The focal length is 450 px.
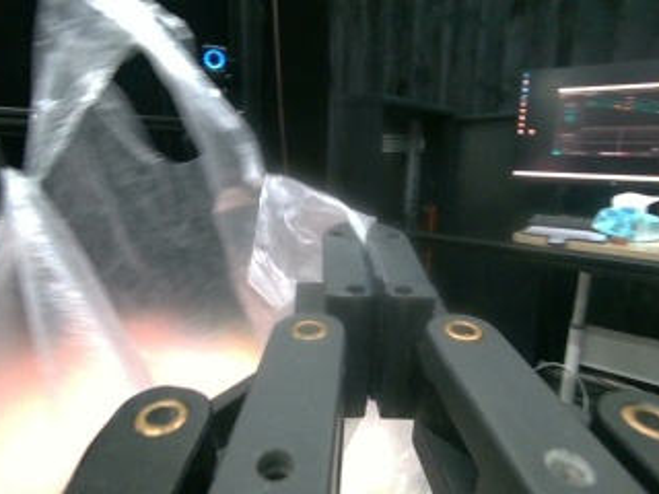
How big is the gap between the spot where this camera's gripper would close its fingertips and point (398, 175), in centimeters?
197.1

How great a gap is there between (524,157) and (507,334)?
2.276 ft

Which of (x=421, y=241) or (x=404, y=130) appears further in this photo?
(x=404, y=130)

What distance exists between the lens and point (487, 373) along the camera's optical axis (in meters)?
0.062

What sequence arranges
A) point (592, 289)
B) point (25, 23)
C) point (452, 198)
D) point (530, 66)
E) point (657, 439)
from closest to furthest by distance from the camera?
point (657, 439) → point (25, 23) → point (592, 289) → point (530, 66) → point (452, 198)

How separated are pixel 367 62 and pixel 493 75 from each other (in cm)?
60.2

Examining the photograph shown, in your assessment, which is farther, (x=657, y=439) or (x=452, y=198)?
(x=452, y=198)

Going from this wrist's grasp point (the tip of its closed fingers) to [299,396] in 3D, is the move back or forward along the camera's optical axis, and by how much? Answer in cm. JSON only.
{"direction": "back", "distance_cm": 5.5}

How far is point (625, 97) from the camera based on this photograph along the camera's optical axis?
4.254 feet

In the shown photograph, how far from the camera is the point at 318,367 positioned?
0.062 meters

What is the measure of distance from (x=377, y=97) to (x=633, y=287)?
104.0cm

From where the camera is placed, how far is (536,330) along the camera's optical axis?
1.655 metres

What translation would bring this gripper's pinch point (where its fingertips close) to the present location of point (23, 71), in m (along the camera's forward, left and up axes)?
(0.896, 0.708, 0.409)

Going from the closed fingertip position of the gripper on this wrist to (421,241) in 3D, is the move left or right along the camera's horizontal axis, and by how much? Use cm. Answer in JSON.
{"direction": "right", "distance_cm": 22.5}

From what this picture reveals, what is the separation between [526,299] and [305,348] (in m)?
1.779

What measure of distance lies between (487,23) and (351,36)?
2.130ft

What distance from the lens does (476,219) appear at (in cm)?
191.5

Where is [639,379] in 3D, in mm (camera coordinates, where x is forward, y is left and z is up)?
(1449, -1003, -431)

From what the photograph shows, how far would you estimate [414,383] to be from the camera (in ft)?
0.263

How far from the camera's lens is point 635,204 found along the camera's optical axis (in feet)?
3.740

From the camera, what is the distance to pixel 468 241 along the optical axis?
1.073m

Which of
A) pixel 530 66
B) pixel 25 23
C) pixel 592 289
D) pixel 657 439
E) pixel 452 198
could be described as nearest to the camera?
pixel 657 439

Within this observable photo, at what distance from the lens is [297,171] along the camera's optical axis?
5.180ft

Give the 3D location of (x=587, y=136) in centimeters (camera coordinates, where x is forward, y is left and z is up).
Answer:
(136.6, -78.8, 33.6)

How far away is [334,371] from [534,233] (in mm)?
1254

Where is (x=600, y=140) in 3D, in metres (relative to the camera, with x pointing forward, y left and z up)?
(1.351, -0.817, 0.320)

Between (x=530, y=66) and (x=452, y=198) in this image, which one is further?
(x=452, y=198)
